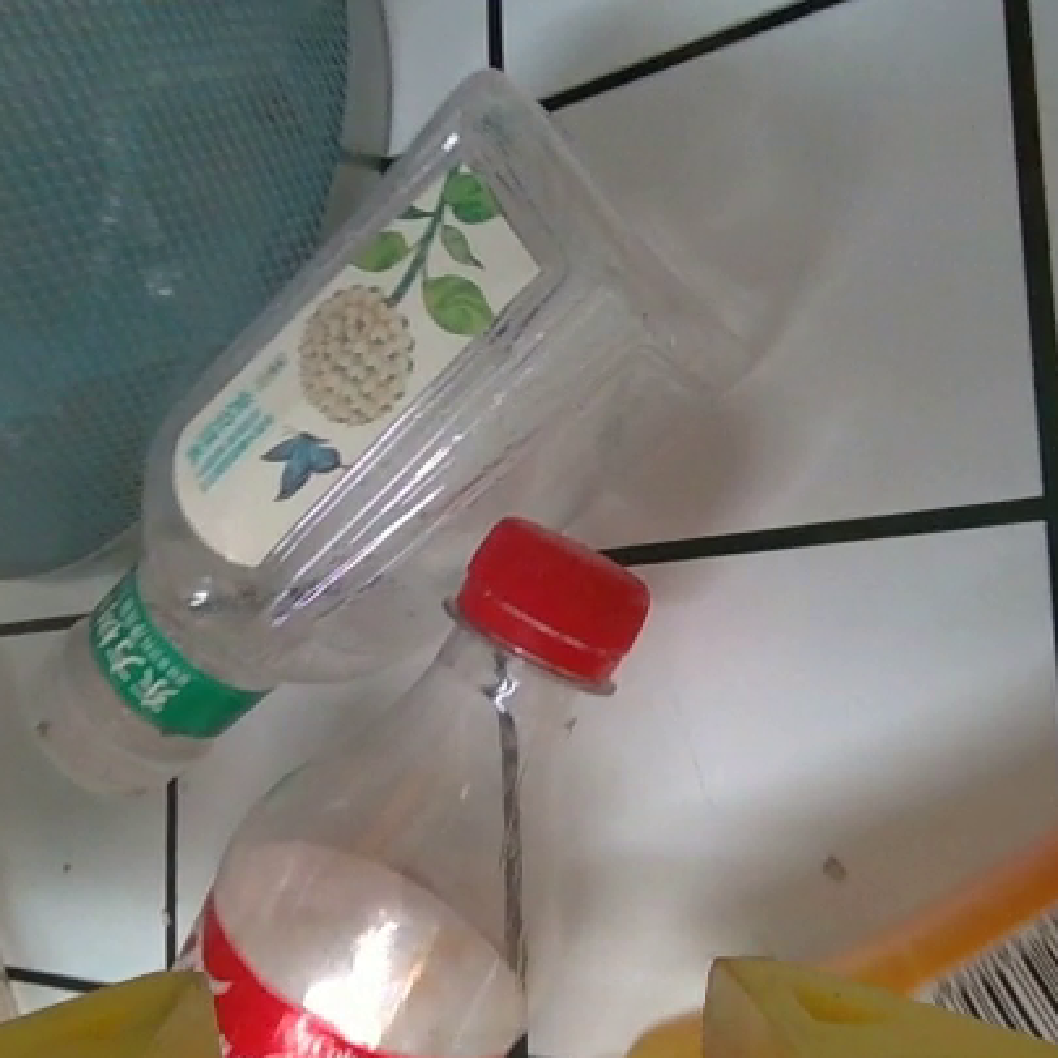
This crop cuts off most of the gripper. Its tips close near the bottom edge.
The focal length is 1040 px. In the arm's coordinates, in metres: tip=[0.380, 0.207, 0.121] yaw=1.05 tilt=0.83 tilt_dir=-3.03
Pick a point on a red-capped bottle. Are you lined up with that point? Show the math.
Red-capped bottle: at (361, 952)
Going straight down, the gripper lands at: (786, 915)
Error right in the picture ≈ -0.051 m
Error up in the picture ≈ -0.003 m
Picture right, in the arm's axes = (cos(yaw), sin(yaw)) = (cos(1.05), sin(1.05)) = (0.498, 0.867)
Picture up, in the arm's axes = (-sin(yaw), cos(yaw)) = (-0.867, 0.498)
Move = error right × picture right + error up × picture up = -0.051 × (0.498, 0.867) + (-0.003) × (-0.867, 0.498) = (-0.023, -0.046) m
Target = tip + move = (0.380, 0.207) + (-0.023, -0.046) = (0.357, 0.161) m
Distance to move = √((-0.023)² + (-0.046)²) = 0.051 m
Lined up (within 0.02 m)? 0.051 ≥ 0.02, so no
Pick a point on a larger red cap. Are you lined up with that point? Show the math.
Larger red cap: at (542, 594)
Going straight down, the gripper lands at: (786, 915)
Error right in the picture ≈ -0.020 m
Error up in the picture ≈ 0.052 m
Picture right, in the arm's axes = (cos(yaw), sin(yaw)) = (cos(1.05), sin(1.05)) = (0.498, 0.867)
Picture up, in the arm's axes = (-sin(yaw), cos(yaw)) = (-0.867, 0.498)
Move = error right × picture right + error up × picture up = -0.020 × (0.498, 0.867) + 0.052 × (-0.867, 0.498) = (-0.055, 0.009) m
Target = tip + move = (0.380, 0.207) + (-0.055, 0.009) = (0.325, 0.216) m
Distance to move = √((-0.055)² + 0.009²) = 0.056 m
Lined up (within 0.02 m)? 0.056 ≥ 0.02, so no
